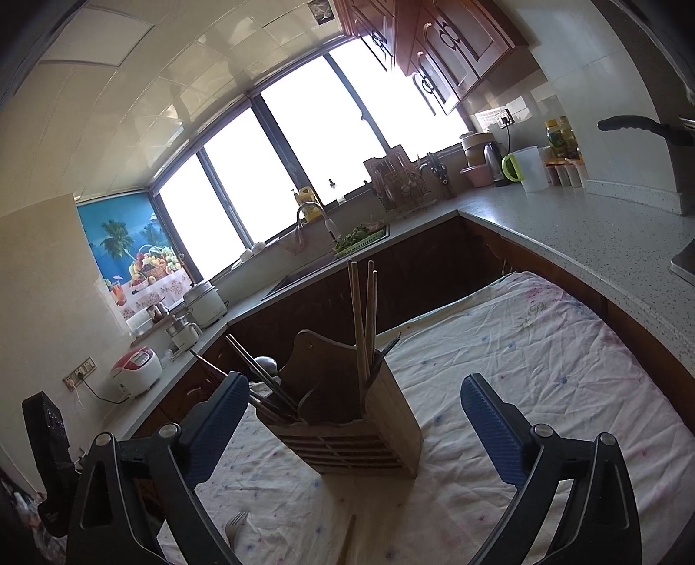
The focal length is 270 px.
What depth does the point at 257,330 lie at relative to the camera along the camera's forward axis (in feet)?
4.898

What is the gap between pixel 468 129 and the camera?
1500 mm

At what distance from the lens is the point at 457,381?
0.348m

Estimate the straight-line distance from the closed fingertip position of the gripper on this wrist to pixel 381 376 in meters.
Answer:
0.122

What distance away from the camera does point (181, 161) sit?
1.805m

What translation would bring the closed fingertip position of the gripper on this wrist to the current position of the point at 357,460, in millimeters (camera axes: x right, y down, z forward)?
(3, 142, 127)

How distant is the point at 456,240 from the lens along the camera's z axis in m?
1.154

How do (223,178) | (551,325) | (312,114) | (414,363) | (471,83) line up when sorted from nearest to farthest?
(551,325), (414,363), (471,83), (312,114), (223,178)

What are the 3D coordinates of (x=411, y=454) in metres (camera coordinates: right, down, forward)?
(0.063, 0.169, 0.251)

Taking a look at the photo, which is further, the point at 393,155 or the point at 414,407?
the point at 393,155

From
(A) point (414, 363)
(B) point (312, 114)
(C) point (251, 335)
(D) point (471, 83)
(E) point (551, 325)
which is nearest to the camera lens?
(E) point (551, 325)

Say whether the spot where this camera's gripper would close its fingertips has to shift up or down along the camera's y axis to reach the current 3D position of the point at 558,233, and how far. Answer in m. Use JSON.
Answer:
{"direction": "up", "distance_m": 0.172}

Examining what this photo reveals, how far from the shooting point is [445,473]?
231mm

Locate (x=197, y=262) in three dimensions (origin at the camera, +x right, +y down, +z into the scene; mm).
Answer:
(-1476, -337, 2219)

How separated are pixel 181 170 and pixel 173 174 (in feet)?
0.324

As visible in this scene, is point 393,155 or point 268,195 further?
point 268,195

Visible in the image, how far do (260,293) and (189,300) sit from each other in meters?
0.556

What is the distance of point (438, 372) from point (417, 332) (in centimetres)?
13.1

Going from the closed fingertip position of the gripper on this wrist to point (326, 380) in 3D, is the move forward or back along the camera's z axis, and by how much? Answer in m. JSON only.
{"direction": "forward", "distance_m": 0.154}

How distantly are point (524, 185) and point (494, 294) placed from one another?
2.036ft

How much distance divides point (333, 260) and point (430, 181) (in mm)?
739

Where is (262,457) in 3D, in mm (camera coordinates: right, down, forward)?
(-156, 274, 383)

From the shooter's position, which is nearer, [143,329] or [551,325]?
[551,325]

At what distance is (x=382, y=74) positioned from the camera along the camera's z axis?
139.6 cm

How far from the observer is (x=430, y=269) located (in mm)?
1231

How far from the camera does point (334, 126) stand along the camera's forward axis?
166.0 cm

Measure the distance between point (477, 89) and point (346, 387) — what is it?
1208mm
